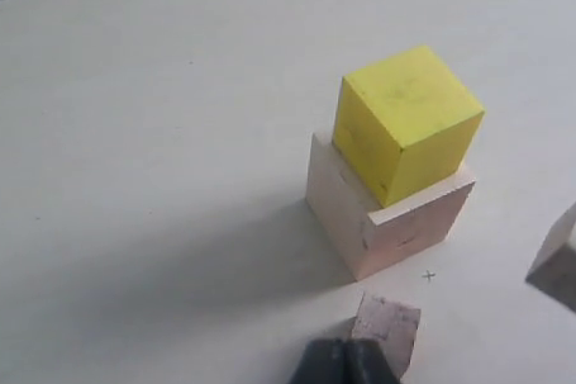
Side to side, the width of the yellow cube @ (409, 121) is about 3 in.
The distance between the lens and the yellow cube @ (409, 121) is 13 in.
Looking through the camera, the base cube @ (372, 236) is about 15 in away.
